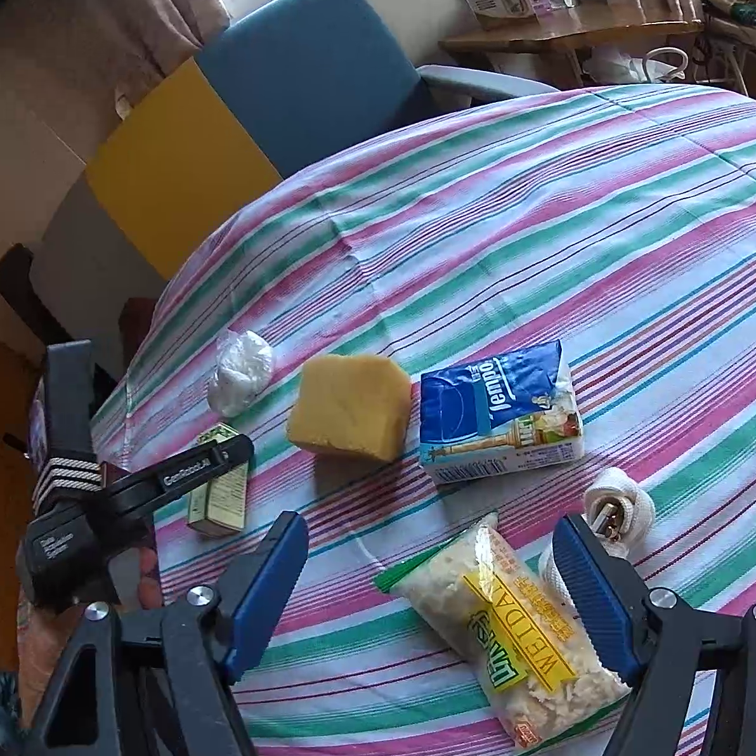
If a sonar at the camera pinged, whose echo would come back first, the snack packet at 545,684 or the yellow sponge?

the snack packet

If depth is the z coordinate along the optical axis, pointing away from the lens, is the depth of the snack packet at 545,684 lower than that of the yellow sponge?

yes

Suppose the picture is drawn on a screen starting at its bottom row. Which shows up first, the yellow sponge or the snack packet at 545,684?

the snack packet

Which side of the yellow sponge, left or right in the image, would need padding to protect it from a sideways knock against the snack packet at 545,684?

right

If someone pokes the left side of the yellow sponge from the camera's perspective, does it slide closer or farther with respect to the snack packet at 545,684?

closer

